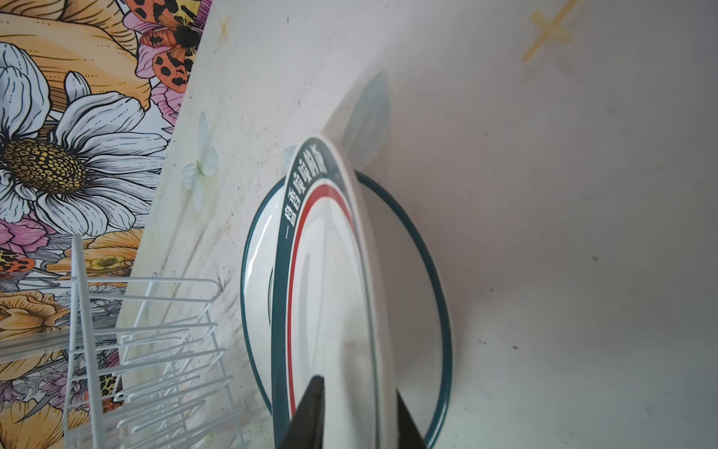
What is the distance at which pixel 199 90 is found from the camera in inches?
12.83

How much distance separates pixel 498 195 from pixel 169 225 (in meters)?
0.463

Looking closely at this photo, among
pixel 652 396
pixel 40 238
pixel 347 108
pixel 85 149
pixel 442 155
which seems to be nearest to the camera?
pixel 652 396

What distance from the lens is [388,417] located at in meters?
0.062

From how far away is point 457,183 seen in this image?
12.6 centimetres

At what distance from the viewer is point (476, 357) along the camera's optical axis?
11.7cm

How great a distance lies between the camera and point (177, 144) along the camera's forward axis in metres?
0.378

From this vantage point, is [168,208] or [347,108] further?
[168,208]

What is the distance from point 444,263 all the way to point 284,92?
17.9 centimetres

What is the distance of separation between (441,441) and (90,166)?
57.0 centimetres

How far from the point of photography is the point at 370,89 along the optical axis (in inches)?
6.30

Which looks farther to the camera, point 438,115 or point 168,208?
point 168,208

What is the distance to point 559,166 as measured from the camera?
0.103 m

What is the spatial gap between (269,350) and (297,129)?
0.166 metres

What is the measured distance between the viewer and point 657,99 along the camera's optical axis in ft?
0.291

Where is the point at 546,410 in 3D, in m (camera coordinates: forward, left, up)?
(0.101, -0.074, -0.069)

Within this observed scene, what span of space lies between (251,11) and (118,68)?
220 millimetres

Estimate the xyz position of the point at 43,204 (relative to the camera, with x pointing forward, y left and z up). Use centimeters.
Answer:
(40.7, 51.6, 3.1)

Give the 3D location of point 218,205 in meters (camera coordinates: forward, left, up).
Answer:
(0.291, 0.160, 0.019)

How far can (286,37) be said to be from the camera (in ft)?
0.699

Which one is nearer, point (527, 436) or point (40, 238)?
point (527, 436)

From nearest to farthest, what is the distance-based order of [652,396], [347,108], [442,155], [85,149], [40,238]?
[652,396]
[442,155]
[347,108]
[85,149]
[40,238]

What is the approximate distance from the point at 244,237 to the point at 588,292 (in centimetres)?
25.1
